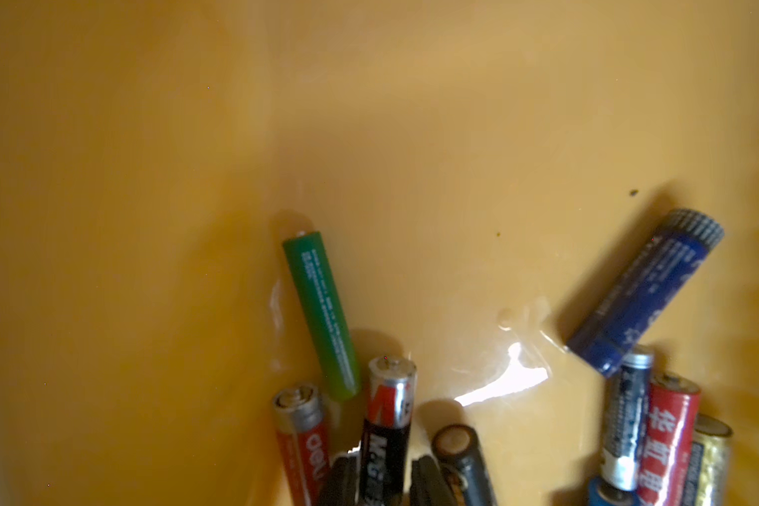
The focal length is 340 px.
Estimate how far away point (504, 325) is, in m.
0.10
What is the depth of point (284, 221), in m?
0.09
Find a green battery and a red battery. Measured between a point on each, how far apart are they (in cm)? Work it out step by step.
Green battery: at (322, 314), depth ≈ 8.7 cm
Red battery: at (307, 453), depth ≈ 8.6 cm
Offset in the image plane ≈ 3.4 cm
Depth offset = 8.7 - 8.6 = 0.1 cm
Total distance = √(offset in the image plane² + depth offset²) = √(3.4² + 0.1²) = 3.4 cm
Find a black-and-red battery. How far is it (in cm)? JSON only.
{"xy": [386, 442], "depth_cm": 8.5}
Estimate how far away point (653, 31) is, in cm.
8.8
